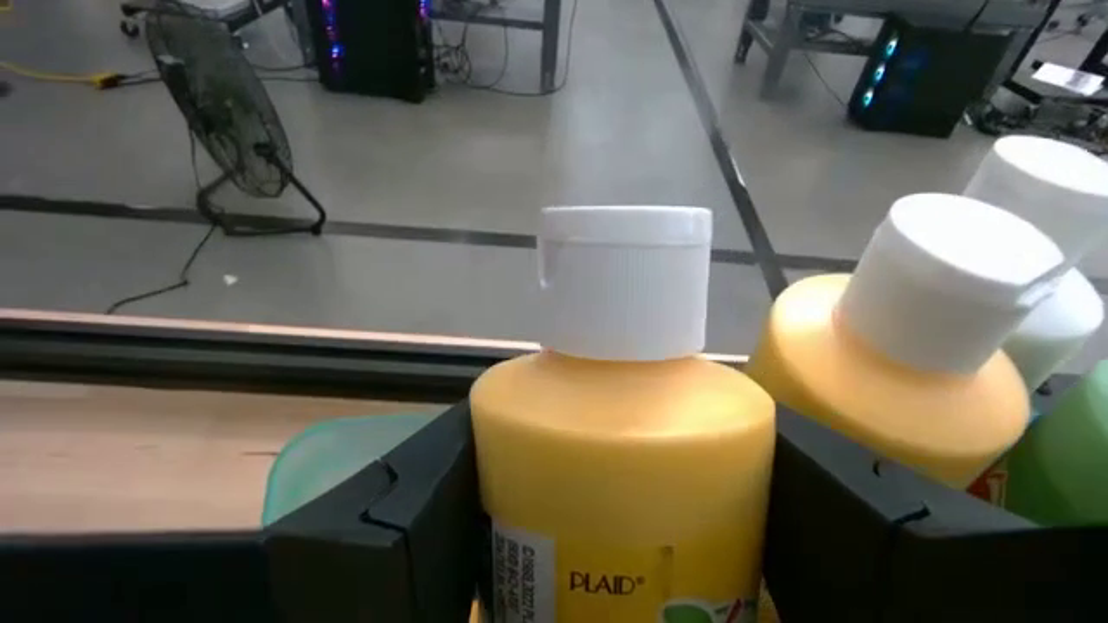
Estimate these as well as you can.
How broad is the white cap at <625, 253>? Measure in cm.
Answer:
2.5 cm
